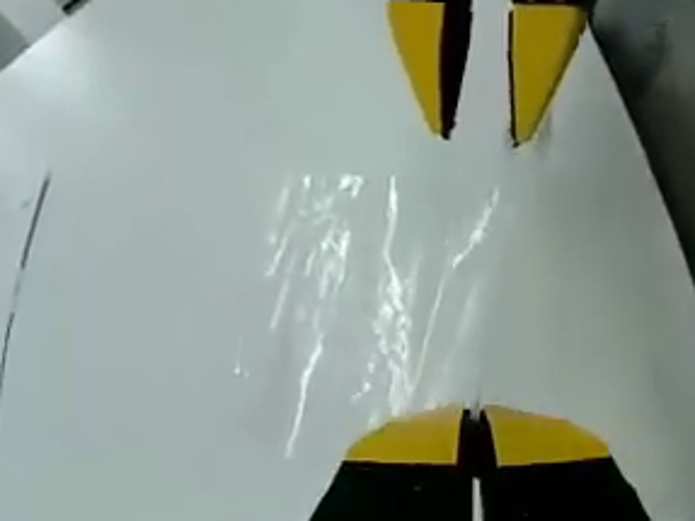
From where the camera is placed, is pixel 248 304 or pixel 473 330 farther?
pixel 248 304

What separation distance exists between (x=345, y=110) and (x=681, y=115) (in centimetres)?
21.9

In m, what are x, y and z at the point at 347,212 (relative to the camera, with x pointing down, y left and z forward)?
(-0.029, 0.000, 0.306)

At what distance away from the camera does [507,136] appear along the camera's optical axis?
27.6cm

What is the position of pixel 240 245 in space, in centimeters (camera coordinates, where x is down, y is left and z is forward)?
(-0.8, 7.1, 33.5)

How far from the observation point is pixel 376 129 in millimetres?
322

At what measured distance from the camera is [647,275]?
0.688ft

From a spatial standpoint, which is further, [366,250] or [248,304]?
[248,304]

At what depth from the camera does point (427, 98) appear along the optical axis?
0.166 metres

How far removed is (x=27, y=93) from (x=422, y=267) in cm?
80.8

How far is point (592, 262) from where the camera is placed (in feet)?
0.741

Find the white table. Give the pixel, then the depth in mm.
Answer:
(112, 313), 372 mm

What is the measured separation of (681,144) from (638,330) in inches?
4.32

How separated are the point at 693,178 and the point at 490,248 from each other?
117 mm

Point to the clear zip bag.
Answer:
(381, 277)

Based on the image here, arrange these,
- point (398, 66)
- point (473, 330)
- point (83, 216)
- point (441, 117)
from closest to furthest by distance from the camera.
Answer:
1. point (441, 117)
2. point (473, 330)
3. point (398, 66)
4. point (83, 216)

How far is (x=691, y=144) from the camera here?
221mm

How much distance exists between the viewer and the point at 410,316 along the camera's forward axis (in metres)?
0.260

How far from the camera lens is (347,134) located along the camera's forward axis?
332mm
